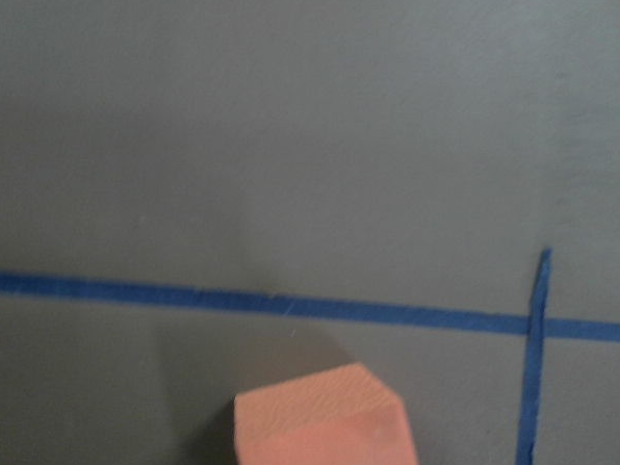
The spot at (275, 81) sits twenty-three centimetres from the camera.
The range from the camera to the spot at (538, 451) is twenty-four centimetres.
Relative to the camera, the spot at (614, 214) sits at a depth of twenty-five centimetres.
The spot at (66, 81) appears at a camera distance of twenty-one centimetres.
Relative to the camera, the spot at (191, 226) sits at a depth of twenty-two centimetres.
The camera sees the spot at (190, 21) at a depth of twenty-two centimetres.
